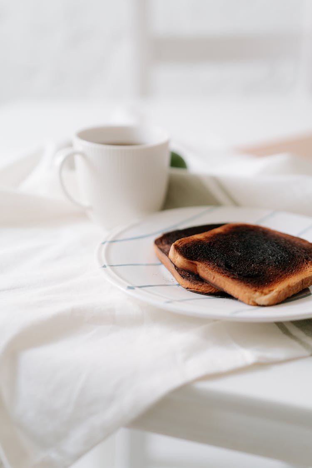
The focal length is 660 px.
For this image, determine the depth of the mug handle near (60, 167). 67 centimeters
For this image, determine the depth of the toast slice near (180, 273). 54 centimeters
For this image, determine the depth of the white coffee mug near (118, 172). 64 centimeters
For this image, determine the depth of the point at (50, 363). 48 centimeters
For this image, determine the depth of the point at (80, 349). 49 centimeters
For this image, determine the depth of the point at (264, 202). 68 centimeters
